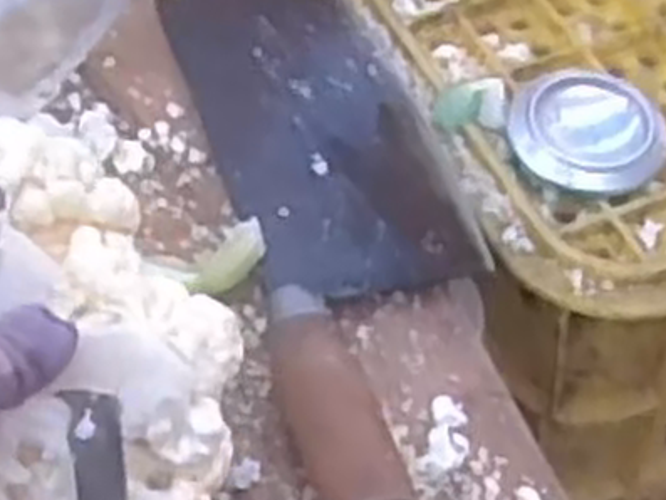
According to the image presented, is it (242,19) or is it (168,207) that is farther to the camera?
(242,19)

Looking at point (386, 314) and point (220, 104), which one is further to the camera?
point (220, 104)

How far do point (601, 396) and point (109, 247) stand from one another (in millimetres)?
246

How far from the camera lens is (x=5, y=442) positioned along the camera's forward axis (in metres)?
0.378

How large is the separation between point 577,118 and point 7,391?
0.930 feet

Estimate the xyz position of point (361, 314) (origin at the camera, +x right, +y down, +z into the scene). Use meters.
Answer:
(0.011, 0.024, 0.498)

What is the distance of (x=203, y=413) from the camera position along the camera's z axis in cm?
40.0

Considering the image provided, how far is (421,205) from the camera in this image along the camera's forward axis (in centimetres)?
51.8

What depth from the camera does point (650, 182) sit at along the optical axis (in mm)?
544

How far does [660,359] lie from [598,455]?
0.218ft

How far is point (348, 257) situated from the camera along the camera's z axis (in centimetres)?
49.6

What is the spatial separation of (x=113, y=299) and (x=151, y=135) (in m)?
0.157

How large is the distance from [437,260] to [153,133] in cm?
13.4

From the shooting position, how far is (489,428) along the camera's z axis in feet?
1.540

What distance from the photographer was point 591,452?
60.6cm

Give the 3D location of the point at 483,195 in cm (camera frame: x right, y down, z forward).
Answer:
(6.1, -2.2, 54.2)

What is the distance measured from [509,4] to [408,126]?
0.108m

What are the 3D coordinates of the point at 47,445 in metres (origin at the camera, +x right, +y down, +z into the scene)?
(-0.083, 0.057, 0.382)

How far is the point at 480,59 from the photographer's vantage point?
1.947 feet

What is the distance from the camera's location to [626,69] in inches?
23.60
